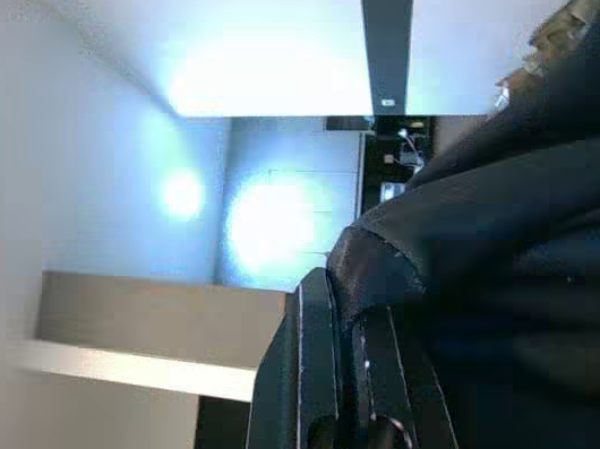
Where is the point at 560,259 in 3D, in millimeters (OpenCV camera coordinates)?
(52, 7, 90)

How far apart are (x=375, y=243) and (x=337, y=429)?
0.033m

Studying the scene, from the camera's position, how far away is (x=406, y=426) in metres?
0.063

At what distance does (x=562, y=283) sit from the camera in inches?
3.58

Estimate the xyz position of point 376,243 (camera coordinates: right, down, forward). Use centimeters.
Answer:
(1.4, 0.3, 8.3)

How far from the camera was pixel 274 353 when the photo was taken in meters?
0.075

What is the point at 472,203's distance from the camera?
86 mm

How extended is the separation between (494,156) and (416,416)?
5.9 centimetres

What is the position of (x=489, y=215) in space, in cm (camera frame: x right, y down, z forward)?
(3.5, -0.2, 8.5)

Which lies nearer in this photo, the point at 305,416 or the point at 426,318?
the point at 305,416

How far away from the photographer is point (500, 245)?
3.42 inches

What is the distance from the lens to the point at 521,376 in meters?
0.090

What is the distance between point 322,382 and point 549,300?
5.3 cm

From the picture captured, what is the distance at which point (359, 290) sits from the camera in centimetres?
8.0

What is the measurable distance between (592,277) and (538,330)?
0.015m

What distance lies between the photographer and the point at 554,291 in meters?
0.091

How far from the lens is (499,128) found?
9.7cm

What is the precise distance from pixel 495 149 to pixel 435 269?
0.034 meters

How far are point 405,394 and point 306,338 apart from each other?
1.7 cm

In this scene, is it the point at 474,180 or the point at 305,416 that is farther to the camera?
the point at 474,180
